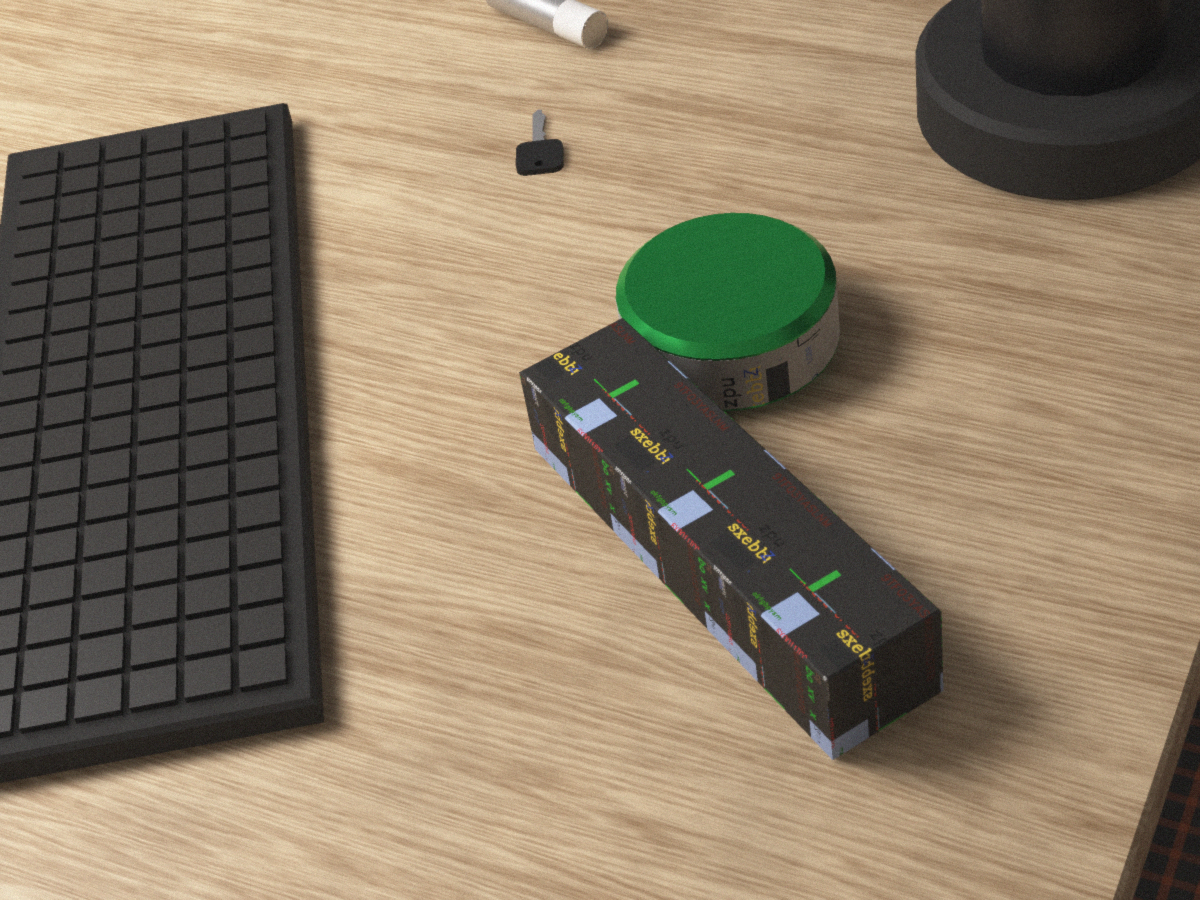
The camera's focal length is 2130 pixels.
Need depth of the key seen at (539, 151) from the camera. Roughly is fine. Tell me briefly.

That's 94 centimeters.

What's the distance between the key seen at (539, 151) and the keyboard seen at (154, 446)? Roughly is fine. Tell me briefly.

It comes to 23 centimeters.

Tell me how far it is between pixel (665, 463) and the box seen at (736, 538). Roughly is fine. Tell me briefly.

Close to 4 centimeters.

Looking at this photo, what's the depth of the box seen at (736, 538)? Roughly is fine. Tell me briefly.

The camera is 71 centimeters from the box seen at (736, 538).

